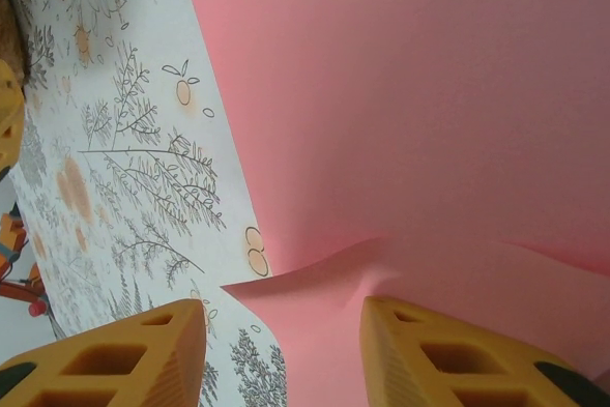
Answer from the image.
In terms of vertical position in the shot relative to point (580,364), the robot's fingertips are further up.
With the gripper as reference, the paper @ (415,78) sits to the right.
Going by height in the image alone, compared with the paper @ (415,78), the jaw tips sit lower.
